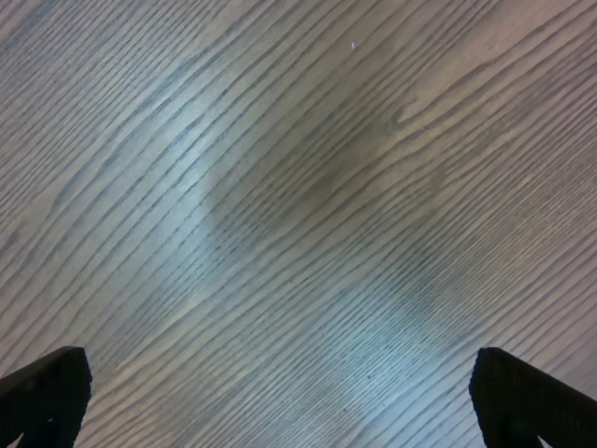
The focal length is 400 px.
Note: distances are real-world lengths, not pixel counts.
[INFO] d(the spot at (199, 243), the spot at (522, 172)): 23.4 cm.
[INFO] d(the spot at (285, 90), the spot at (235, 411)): 24.0 cm.
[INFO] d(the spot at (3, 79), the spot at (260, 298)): 22.2 cm.
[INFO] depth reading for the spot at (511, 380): 8.2 cm.
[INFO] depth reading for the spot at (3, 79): 24.3 cm.
